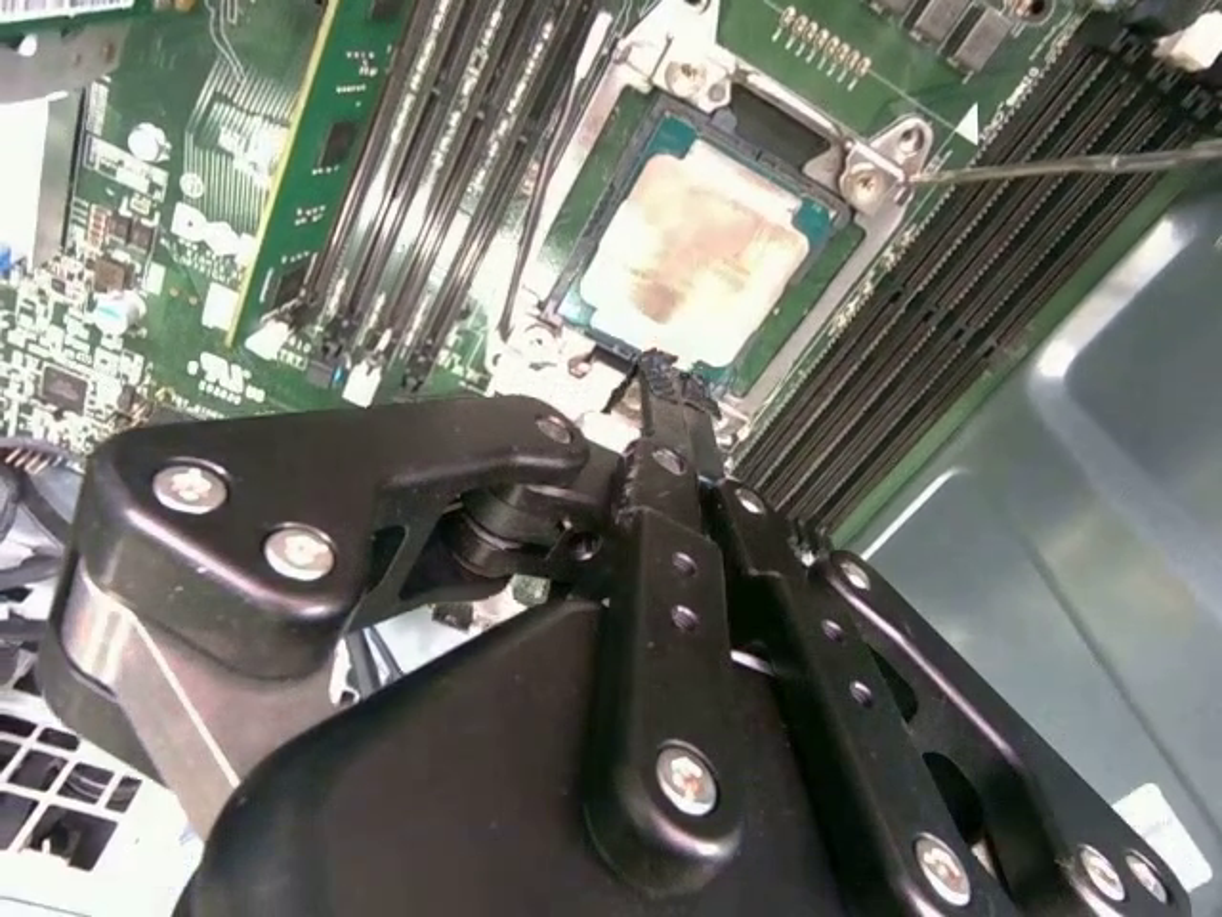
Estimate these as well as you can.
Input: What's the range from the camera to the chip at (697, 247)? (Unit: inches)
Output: 6.8
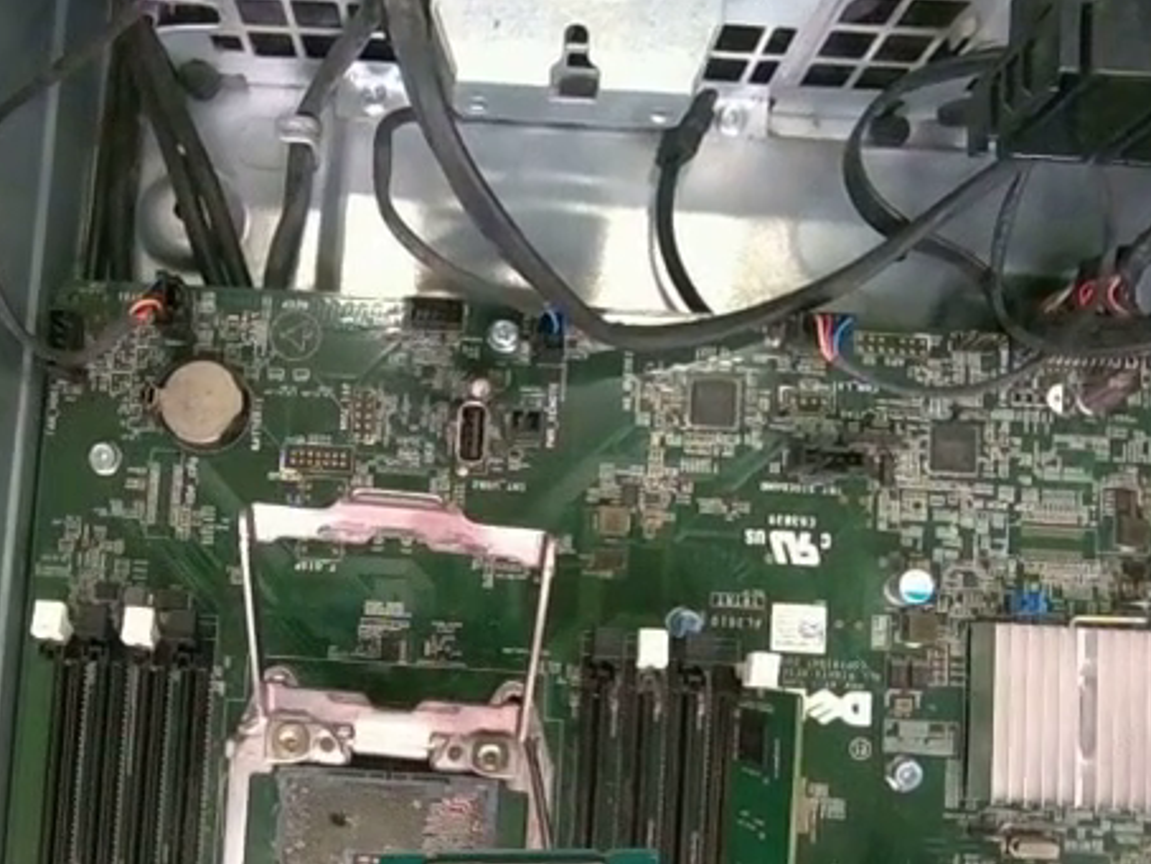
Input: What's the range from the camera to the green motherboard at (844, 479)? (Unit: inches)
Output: 9.5
